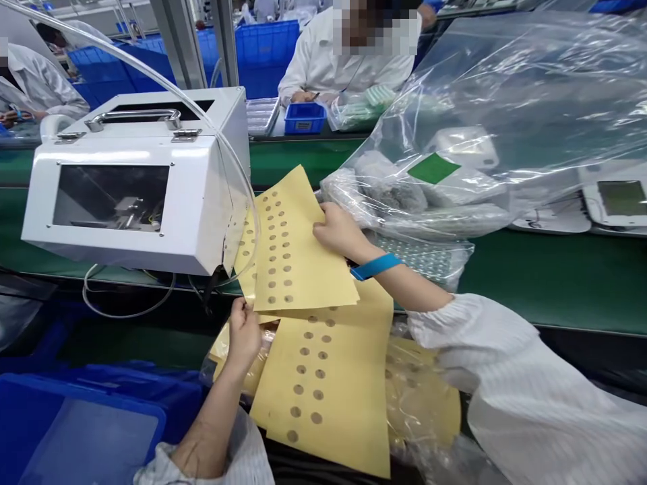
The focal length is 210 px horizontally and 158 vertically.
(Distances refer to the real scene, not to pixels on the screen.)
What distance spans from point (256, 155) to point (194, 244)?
79.6cm

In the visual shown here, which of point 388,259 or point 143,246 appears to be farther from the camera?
point 388,259

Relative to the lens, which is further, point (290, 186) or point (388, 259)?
point (290, 186)

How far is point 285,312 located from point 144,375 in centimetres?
69.3

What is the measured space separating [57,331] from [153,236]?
3.563 ft

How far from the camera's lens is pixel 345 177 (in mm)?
398

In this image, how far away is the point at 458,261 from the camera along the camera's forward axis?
0.44 m

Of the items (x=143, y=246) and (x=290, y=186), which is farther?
(x=290, y=186)

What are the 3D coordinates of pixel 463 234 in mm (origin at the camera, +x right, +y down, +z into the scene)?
(194, -17, 431)

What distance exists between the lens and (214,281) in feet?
1.02

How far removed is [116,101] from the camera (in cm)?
21.5

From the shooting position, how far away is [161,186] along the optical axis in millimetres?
164

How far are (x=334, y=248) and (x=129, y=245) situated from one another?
263mm

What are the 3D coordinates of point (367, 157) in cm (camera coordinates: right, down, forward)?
(7.4, -21.7, 46.8)

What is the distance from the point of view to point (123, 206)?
7.14 inches

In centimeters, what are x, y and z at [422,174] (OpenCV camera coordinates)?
(13.1, -13.3, 39.0)

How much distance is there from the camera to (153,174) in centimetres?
16.2

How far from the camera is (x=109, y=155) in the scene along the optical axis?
0.494 feet

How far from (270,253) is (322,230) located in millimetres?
121

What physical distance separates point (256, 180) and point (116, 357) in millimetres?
1394

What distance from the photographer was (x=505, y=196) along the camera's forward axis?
589 mm
